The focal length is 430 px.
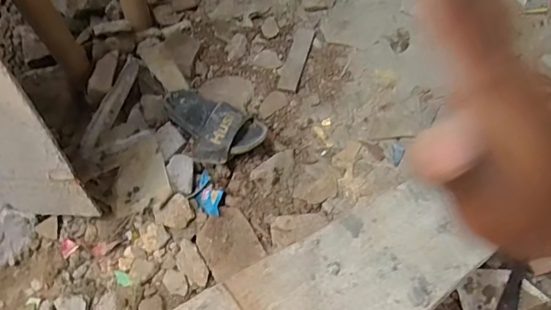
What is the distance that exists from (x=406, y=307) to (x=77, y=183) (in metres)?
0.561

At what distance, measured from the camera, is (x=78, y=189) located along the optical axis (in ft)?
2.446

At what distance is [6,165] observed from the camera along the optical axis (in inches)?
29.41

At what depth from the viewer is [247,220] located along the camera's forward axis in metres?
0.850

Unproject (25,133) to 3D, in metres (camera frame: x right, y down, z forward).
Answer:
(-0.393, -0.033, 0.672)

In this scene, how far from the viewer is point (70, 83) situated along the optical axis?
3.456 ft

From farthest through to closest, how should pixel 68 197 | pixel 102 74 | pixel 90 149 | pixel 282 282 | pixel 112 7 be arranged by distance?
pixel 112 7 > pixel 102 74 > pixel 90 149 > pixel 68 197 > pixel 282 282

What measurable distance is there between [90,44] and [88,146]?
0.338m

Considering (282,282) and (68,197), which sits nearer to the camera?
(282,282)

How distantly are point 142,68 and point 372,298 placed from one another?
2.559 ft

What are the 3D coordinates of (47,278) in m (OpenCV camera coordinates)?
(-0.427, 0.231, 0.799)

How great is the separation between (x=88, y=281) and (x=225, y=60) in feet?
1.948

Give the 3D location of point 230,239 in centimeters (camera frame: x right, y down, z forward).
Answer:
(-8.7, 16.4, 82.6)

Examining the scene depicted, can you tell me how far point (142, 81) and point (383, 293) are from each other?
2.596ft

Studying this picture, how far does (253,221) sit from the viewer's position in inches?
33.64

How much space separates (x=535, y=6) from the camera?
1.165 meters

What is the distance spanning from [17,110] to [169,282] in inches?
15.46

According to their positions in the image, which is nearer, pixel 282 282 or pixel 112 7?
pixel 282 282

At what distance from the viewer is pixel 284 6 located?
1170 millimetres

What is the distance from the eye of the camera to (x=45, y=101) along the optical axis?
1030mm

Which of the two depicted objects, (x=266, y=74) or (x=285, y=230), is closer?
(x=285, y=230)

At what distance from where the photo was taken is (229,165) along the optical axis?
907 millimetres

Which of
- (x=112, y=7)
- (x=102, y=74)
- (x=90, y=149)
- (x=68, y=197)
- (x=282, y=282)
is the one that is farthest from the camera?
(x=112, y=7)
